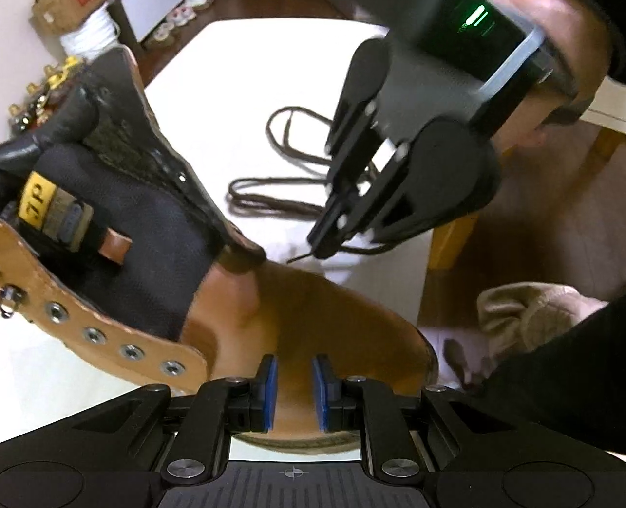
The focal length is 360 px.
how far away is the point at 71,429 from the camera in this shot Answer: 0.060m
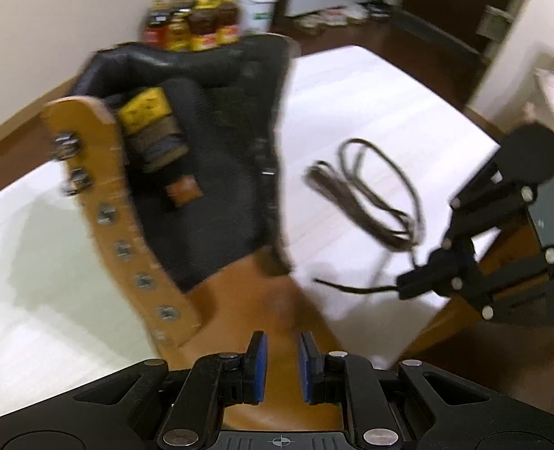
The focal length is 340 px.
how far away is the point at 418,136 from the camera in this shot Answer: 0.459m
